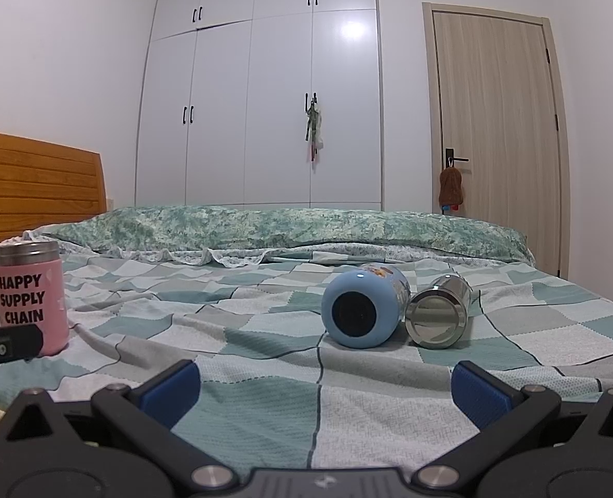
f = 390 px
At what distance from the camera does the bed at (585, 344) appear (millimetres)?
roughly 291 mm

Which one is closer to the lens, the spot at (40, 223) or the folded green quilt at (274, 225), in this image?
the folded green quilt at (274, 225)

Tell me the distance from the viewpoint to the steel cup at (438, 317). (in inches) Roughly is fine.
roughly 14 in

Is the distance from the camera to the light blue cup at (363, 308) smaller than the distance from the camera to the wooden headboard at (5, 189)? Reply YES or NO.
YES

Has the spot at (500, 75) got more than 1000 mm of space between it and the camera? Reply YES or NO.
YES

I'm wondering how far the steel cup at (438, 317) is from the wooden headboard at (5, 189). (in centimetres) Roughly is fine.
roughly 187 cm

